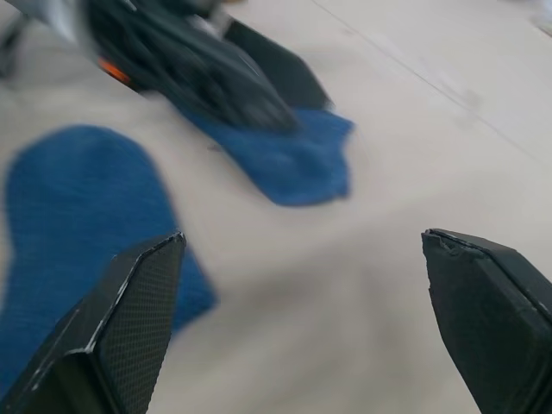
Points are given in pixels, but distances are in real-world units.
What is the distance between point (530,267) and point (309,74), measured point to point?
144 millimetres

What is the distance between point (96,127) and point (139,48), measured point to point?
95 millimetres

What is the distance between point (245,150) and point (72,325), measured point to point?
173 millimetres

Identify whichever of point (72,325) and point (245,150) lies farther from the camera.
point (245,150)

